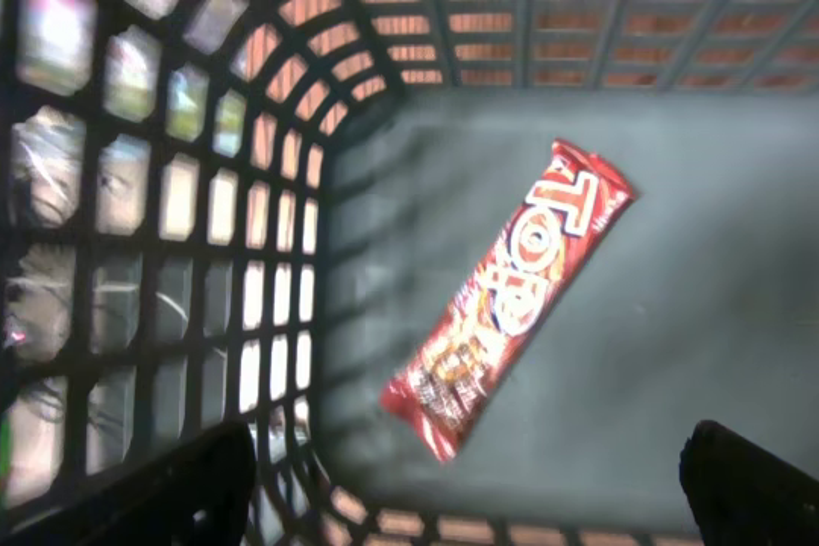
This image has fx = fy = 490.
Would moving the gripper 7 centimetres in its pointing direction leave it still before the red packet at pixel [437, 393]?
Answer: yes
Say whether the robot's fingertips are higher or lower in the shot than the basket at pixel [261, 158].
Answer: lower
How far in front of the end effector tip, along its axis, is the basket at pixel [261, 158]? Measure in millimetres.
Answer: ~142 millimetres
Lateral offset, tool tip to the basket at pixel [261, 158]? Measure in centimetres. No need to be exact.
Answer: left: 9 centimetres
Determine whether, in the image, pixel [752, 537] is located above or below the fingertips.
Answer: below
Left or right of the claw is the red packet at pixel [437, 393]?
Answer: left
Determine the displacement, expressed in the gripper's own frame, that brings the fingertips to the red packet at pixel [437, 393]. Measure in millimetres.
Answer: left: 15 millimetres / down: 100 millimetres / forward: 137 millimetres
